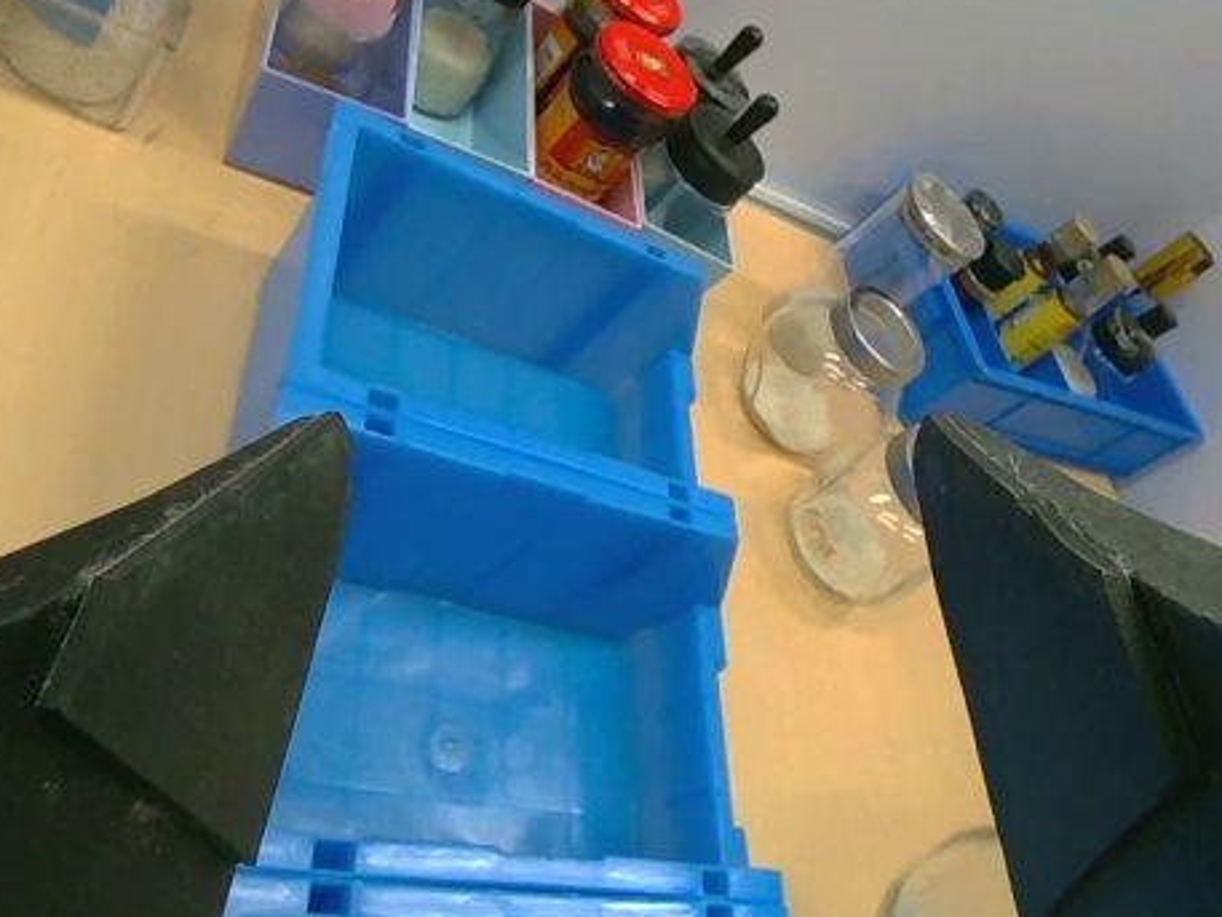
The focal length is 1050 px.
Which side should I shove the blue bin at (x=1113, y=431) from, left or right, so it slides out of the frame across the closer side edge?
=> left
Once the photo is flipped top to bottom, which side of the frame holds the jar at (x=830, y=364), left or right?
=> right
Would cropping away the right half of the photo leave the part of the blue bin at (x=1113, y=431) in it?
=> no
